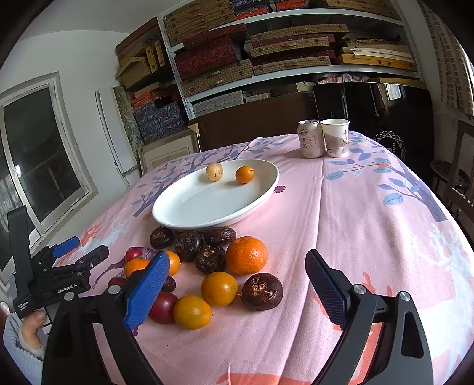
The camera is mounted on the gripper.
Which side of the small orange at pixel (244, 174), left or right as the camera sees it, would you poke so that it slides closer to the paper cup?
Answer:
left
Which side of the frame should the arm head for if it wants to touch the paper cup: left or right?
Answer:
right
